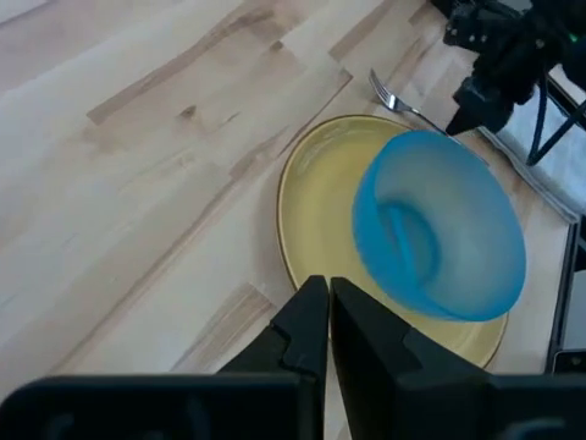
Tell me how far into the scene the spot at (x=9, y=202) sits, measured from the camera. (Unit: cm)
28 centimetres.
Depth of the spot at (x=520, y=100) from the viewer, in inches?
About 16 inches from the camera.
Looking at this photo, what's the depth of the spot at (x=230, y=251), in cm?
I'd say 33 centimetres.
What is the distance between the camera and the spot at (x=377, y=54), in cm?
53 centimetres or so.
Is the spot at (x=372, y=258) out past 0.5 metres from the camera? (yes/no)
No.
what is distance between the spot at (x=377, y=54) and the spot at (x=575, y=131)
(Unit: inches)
Straight line: 15 inches.
